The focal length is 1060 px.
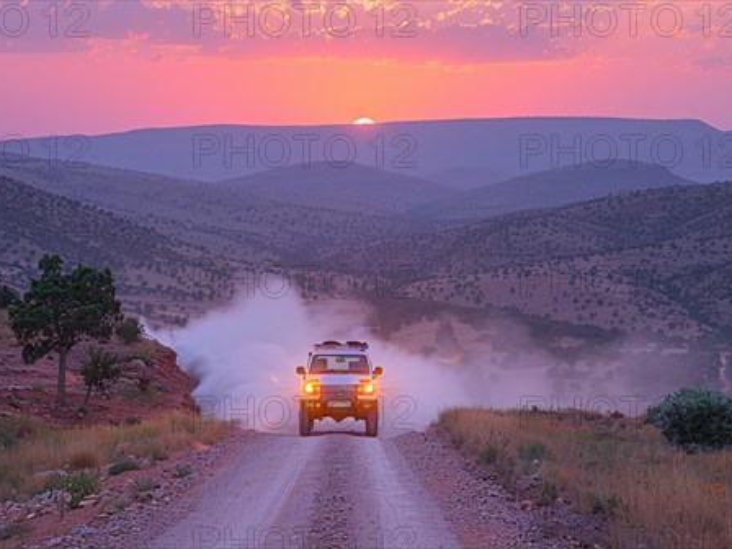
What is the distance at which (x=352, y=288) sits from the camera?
244 feet

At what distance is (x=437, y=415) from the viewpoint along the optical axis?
99.6 ft

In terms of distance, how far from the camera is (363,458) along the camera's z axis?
1963 cm

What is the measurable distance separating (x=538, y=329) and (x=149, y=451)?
4735cm

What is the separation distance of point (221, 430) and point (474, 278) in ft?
188

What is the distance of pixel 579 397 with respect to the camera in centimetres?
5085

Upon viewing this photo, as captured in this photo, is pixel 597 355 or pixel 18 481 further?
pixel 597 355

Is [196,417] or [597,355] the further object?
[597,355]

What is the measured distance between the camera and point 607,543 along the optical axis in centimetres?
1225

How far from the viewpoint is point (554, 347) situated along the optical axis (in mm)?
60700

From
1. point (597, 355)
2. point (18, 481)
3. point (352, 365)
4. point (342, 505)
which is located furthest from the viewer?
point (597, 355)

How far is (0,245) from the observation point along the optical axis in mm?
76927

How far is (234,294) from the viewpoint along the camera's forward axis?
2887 inches

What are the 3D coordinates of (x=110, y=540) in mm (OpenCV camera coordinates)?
(-2982, 3097, 12323)

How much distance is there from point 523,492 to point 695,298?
59581 mm

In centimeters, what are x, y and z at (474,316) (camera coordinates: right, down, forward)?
(695, 266, 6784)

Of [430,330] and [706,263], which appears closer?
[430,330]

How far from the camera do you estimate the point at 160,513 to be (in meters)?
13.9

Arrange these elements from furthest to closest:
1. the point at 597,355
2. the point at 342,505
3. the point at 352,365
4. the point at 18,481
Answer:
the point at 597,355
the point at 352,365
the point at 18,481
the point at 342,505

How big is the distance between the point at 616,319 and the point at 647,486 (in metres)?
54.9

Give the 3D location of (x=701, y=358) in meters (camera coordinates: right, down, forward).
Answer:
(18.22, 4.57, 57.73)

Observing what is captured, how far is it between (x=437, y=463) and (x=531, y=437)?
10.9ft

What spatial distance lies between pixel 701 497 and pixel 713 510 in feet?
1.73
